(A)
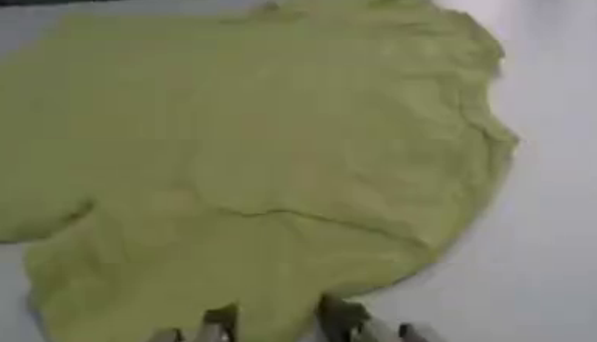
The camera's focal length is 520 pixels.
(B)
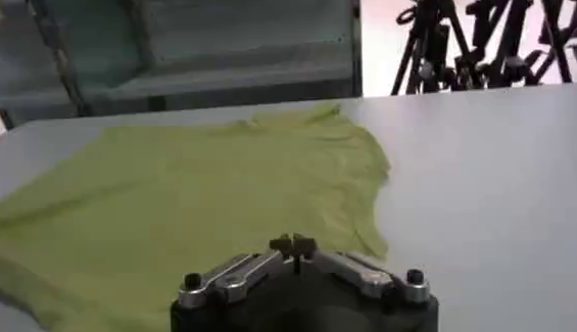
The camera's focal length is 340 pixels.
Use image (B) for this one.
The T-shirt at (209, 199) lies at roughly 39 centimeters from the camera.
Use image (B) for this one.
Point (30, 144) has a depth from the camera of 65 centimeters.
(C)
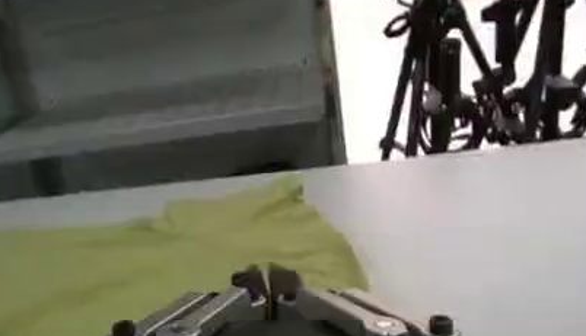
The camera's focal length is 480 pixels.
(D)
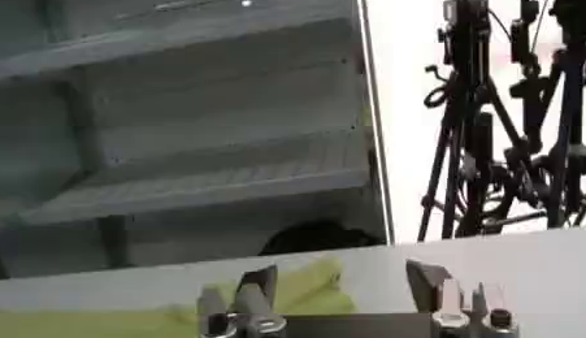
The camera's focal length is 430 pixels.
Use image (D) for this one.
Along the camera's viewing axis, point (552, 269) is 38 centimeters out.
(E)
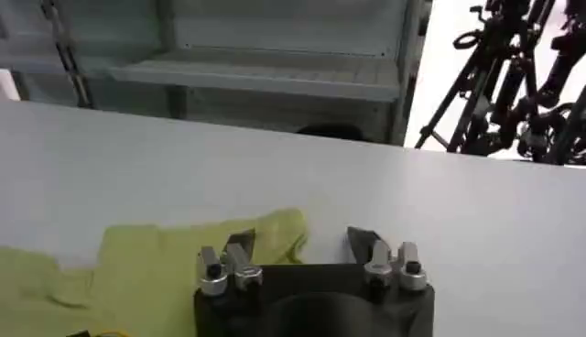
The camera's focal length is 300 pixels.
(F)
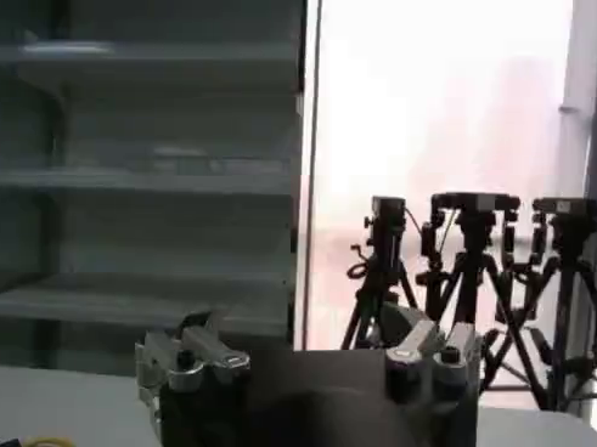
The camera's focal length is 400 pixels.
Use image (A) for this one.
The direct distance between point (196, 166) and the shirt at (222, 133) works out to 4 centimeters.
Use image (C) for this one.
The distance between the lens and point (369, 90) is 142 centimeters.
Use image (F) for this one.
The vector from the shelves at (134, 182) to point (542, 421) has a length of 99 centimeters.
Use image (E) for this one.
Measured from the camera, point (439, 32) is 103 centimeters away.
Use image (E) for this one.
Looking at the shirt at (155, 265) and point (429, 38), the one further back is point (429, 38).
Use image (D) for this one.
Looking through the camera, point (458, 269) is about 42 centimeters away.
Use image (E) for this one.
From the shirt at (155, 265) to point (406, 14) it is 109 centimeters.
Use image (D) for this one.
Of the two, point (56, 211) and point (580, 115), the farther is point (56, 211).
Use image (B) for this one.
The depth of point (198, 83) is 118 centimeters.
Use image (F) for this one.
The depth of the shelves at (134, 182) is 106 centimeters.
